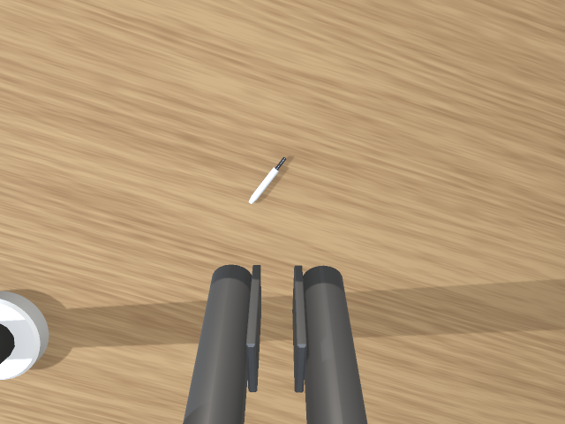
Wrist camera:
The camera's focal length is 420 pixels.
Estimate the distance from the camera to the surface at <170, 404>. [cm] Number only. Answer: 45.6
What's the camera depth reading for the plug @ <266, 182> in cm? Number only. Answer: 40.3
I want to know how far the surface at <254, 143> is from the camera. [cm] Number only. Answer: 40.1
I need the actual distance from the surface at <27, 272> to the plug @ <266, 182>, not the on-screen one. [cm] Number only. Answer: 25.9
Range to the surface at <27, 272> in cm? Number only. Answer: 42.1
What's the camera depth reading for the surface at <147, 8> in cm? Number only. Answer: 37.4
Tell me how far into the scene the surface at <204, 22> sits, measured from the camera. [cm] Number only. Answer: 37.8
